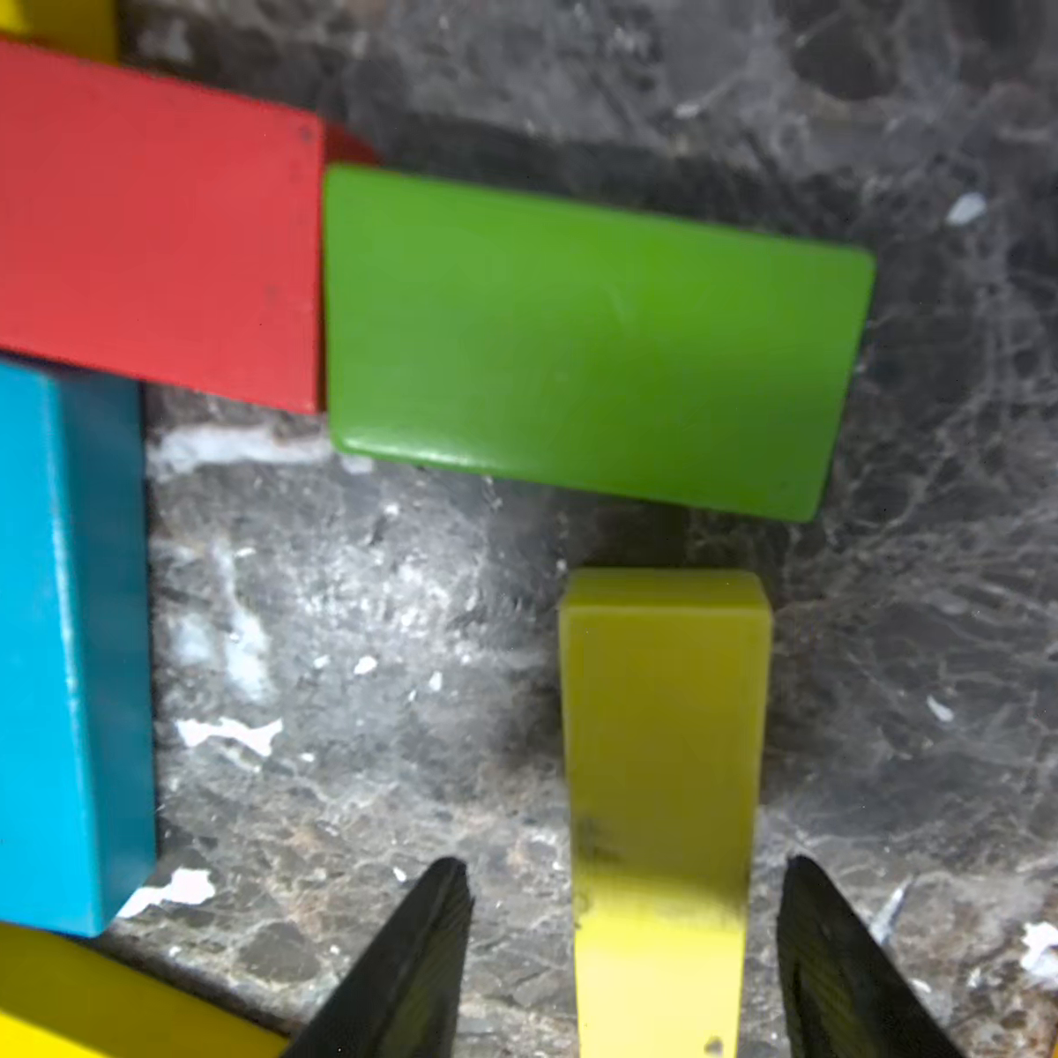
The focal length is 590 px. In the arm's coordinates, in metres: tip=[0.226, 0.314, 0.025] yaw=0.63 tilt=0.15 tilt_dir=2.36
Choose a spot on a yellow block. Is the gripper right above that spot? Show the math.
Yellow block: at (646, 875)
Where the gripper would land: (621, 875)
Error right in the image ≈ 0.003 m
Error up in the image ≈ 0.006 m
Image right, in the arm's axes = (cos(yaw), sin(yaw)) = (cos(0.63), sin(0.63)) = (0.808, 0.589)
Image up, in the arm's axes = (-sin(yaw), cos(yaw)) = (-0.589, 0.808)
Move = error right × image right + error up × image up = 0.003 × (0.808, 0.589) + 0.006 × (-0.589, 0.808) = (-0.001, 0.007) m
Target = tip + move = (0.226, 0.314) + (-0.001, 0.007) = (0.225, 0.321) m
Length of the move = √((-0.001)² + 0.007²) = 0.007 m
Lined up (within 0.02 m)? 0.007 < 0.02, so yes
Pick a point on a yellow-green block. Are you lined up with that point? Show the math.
Yellow-green block: at (70, 38)
Where the gripper would land: (621, 875)
Error right in the image ≈ -0.062 m
Error up in the image ≈ 0.106 m
Image right, in the arm's axes = (cos(yaw), sin(yaw)) = (cos(0.63), sin(0.63)) = (0.808, 0.589)
Image up, in the arm's axes = (-sin(yaw), cos(yaw)) = (-0.589, 0.808)
Move = error right × image right + error up × image up = -0.062 × (0.808, 0.589) + 0.106 × (-0.589, 0.808) = (-0.113, 0.049) m
Target = tip + move = (0.226, 0.314) + (-0.113, 0.049) = (0.113, 0.363) m
Length of the move = √((-0.113)² + 0.049²) = 0.123 m
Lined up (within 0.02 m)? 0.123 ≥ 0.02, so no
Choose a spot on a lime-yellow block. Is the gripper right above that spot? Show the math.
Lime-yellow block: at (11, 994)
Where the gripper would land: (621, 875)
Error right in the image ≈ -0.116 m
Error up in the image ≈ -0.034 m
Image right, in the arm's axes = (cos(yaw), sin(yaw)) = (cos(0.63), sin(0.63)) = (0.808, 0.589)
Image up, in the arm's axes = (-sin(yaw), cos(yaw)) = (-0.589, 0.808)
Move = error right × image right + error up × image up = -0.116 × (0.808, 0.589) + (-0.034) × (-0.589, 0.808) = (-0.074, -0.096) m
Target = tip + move = (0.226, 0.314) + (-0.074, -0.096) = (0.152, 0.218) m
Length of the move = √((-0.074)² + (-0.096)²) = 0.121 m
Lined up (within 0.02 m)? 0.121 ≥ 0.02, so no
